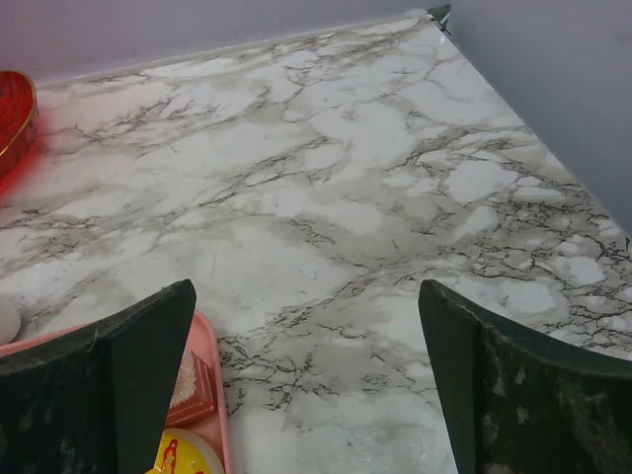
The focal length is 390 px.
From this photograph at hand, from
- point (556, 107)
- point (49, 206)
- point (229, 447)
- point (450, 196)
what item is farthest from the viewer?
point (556, 107)

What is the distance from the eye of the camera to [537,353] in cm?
7.5

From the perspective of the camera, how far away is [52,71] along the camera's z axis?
44.9 centimetres

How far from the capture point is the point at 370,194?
0.991 ft

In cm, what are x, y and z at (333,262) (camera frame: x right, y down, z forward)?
(1.0, 1.5, 26.7)

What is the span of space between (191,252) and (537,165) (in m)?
0.279

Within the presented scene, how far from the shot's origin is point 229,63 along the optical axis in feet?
1.434

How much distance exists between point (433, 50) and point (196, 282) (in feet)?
1.160

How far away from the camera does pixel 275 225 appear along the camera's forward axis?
11.43 inches

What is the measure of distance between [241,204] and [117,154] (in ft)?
0.472

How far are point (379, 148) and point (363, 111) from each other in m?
0.055

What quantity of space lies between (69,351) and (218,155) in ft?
0.922

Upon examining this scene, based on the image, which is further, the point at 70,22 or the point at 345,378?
the point at 70,22

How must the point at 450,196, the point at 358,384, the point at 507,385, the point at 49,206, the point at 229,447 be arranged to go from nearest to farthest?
the point at 507,385
the point at 229,447
the point at 358,384
the point at 450,196
the point at 49,206

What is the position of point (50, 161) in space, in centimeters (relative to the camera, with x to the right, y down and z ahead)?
(-24.9, -7.3, 35.5)

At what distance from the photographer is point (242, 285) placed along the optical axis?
26.1cm

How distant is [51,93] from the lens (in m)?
0.428

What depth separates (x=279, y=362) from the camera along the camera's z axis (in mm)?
228

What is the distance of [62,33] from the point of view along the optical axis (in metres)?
0.425

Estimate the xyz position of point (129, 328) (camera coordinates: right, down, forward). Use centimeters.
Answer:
(-5.0, 2.4, 10.3)

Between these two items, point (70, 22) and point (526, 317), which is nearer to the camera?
point (526, 317)

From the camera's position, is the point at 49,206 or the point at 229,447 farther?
the point at 49,206

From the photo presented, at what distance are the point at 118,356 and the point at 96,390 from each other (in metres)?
0.011
